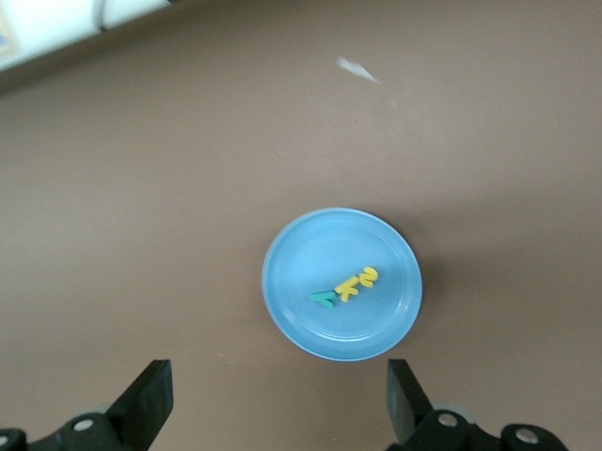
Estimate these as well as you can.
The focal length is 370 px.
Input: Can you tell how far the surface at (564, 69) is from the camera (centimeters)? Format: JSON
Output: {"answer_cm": 38.4}
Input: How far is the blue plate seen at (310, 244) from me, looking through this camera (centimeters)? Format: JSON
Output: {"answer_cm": 46.7}
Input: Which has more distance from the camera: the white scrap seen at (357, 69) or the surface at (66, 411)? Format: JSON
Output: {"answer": "surface at (66, 411)"}
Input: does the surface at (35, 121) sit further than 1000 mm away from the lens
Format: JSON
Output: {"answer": false}
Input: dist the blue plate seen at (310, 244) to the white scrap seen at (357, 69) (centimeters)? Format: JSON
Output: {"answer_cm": 21.9}
